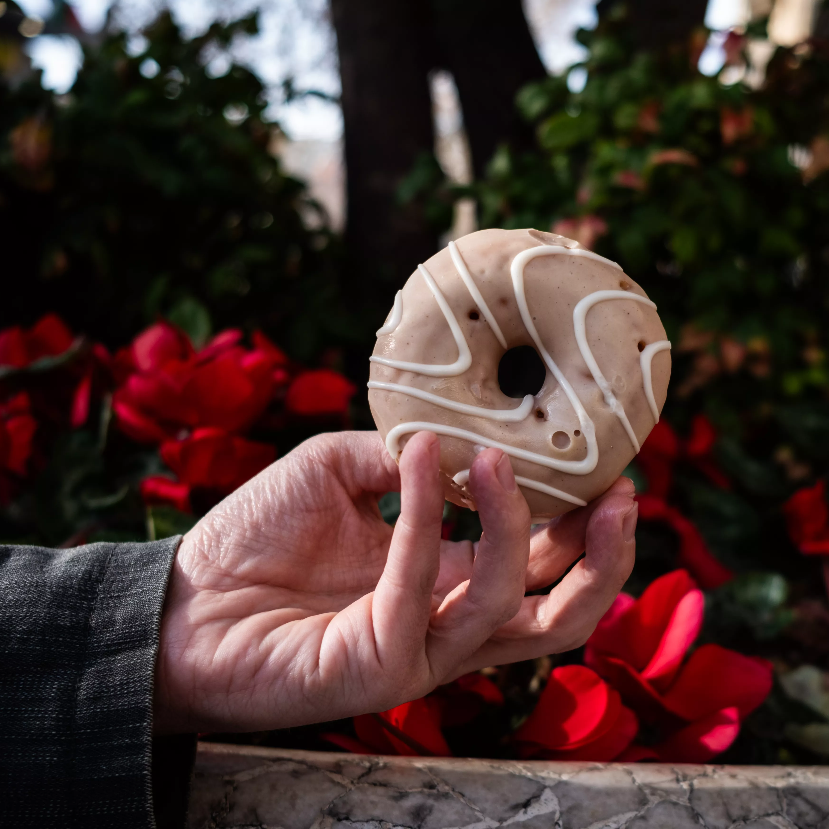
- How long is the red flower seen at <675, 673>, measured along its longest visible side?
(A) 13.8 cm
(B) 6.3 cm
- B
